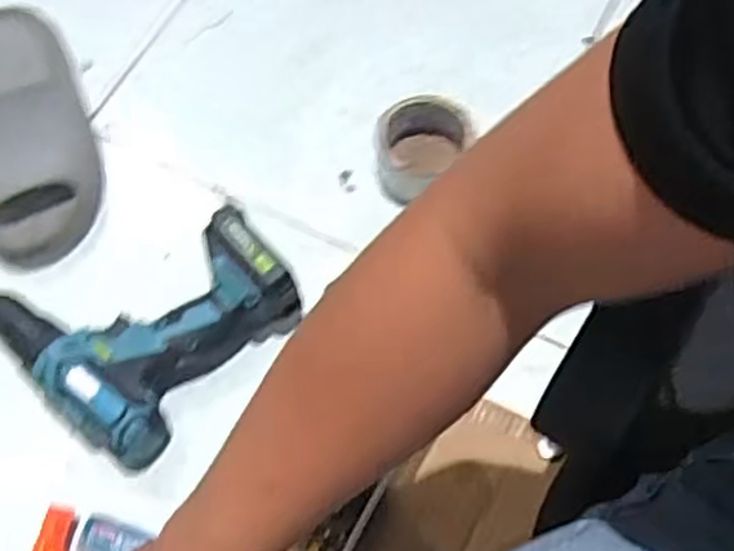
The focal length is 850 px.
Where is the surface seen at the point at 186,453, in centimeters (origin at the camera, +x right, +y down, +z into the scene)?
(-15.1, 14.9, 69.8)

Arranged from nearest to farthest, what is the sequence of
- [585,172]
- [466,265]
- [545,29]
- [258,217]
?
[585,172], [466,265], [258,217], [545,29]

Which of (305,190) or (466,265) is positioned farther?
(305,190)

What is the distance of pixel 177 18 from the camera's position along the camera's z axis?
35.56 inches

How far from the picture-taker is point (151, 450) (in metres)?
0.68

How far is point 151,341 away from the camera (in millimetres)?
688

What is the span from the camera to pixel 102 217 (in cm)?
78.5

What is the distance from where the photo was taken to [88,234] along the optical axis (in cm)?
77.6

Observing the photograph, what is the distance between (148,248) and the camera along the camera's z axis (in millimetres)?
780

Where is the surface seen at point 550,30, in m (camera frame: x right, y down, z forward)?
(0.187, -0.251, 0.891)

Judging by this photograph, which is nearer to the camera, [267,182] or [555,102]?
[555,102]

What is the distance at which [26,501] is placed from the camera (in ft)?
2.22

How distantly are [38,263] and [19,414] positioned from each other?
14.3 cm

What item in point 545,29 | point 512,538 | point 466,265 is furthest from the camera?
point 545,29

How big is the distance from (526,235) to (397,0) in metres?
0.64

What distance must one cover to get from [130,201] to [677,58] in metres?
0.63

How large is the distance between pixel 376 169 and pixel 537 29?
0.789 feet

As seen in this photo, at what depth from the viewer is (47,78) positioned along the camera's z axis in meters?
0.80

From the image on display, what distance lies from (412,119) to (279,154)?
0.429 feet

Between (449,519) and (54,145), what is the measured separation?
0.48 m

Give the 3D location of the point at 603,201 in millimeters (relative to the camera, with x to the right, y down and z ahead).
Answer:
(80, -25, 295)

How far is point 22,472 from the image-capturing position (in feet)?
2.25

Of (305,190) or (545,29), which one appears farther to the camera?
(545,29)
